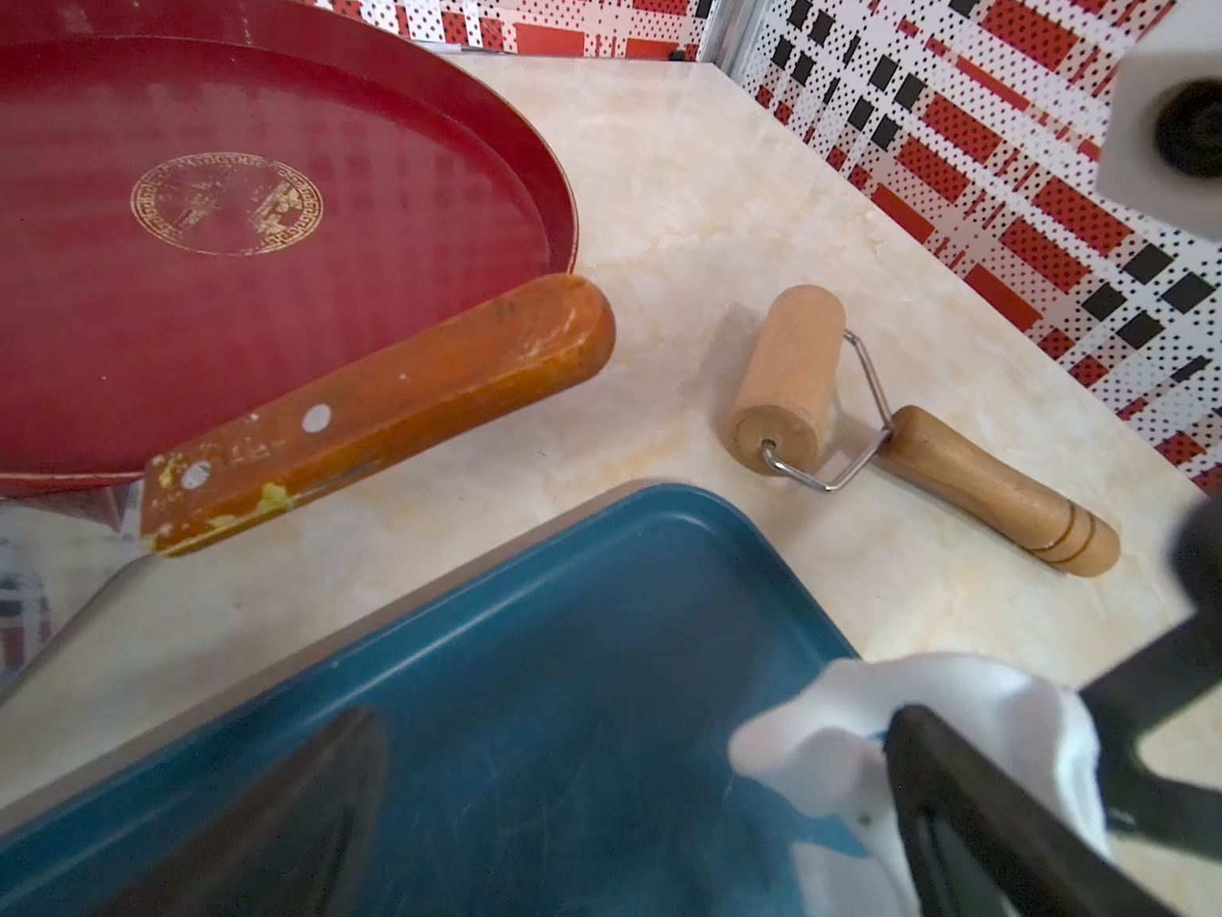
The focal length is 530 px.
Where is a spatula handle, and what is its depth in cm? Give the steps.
Location: (529, 342)
Edge pixels: (143, 513), (609, 307)
Size in pixels = √((609 - 143)² + (513 - 307)²) = 510 px
Real size ≈ 11.2 cm
Depth = focal length · real size / size in pixels = 530 · 11.2 / 510 = 11.6 cm
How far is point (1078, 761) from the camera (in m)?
0.091
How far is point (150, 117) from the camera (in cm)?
24.7
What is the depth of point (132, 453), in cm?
16.1
